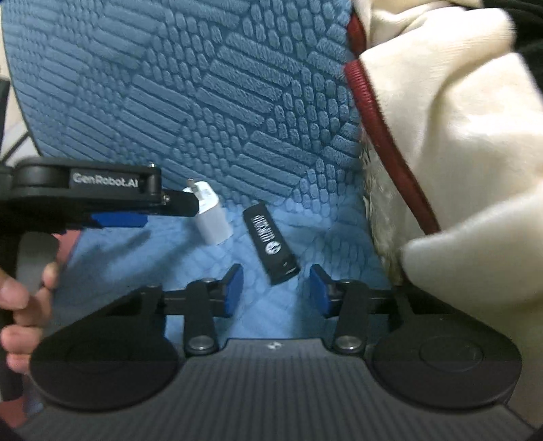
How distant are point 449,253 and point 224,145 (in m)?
0.191

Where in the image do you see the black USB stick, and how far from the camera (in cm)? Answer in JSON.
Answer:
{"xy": [271, 243], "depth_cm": 20.7}

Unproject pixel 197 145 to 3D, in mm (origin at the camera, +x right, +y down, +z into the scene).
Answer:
(-69, -57, 215)

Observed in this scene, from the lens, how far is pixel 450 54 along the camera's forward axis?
0.262ft

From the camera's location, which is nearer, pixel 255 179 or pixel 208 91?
pixel 208 91

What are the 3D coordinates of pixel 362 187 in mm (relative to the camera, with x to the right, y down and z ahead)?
(80, -20, 219)

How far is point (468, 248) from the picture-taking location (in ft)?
0.190

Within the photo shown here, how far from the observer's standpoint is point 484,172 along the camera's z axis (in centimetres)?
6.5

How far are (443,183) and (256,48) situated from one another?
15.2 centimetres

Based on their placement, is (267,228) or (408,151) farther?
(267,228)

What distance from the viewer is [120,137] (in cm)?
20.8

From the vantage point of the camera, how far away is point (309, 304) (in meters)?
0.172

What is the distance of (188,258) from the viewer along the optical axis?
21.9 cm

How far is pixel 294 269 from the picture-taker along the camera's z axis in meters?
0.188

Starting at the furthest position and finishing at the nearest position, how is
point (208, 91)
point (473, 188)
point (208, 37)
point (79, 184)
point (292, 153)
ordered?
point (292, 153)
point (208, 91)
point (208, 37)
point (79, 184)
point (473, 188)

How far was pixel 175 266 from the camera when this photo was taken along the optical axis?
0.215 m

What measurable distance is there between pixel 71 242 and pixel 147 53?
0.250 meters

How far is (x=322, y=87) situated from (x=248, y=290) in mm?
164
